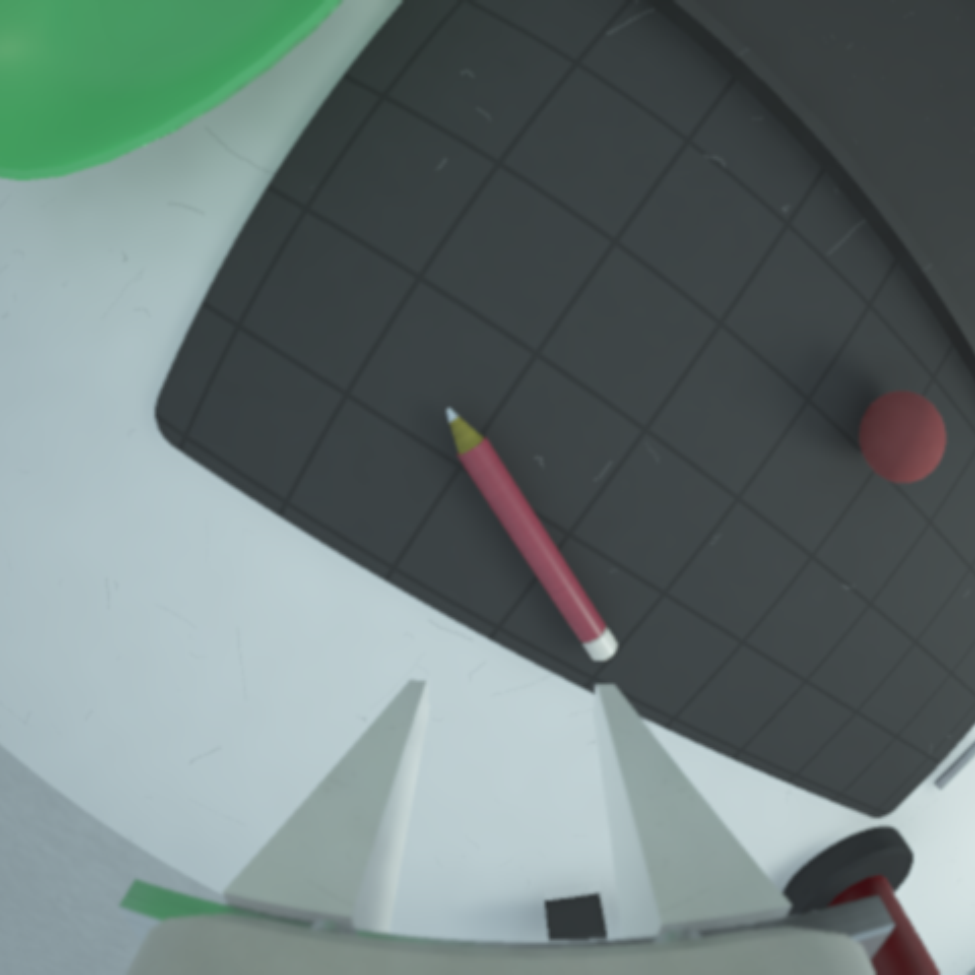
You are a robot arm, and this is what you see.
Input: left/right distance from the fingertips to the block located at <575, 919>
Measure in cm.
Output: right: 3.2 centimeters
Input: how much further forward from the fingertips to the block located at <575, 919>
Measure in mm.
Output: 89 millimeters
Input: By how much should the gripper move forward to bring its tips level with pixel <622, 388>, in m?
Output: 0.088 meters
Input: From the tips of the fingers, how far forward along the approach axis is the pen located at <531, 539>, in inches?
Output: 3.1 inches
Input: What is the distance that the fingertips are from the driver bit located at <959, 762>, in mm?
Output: 328 millimeters
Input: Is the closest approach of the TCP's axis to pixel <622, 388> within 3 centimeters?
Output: nope
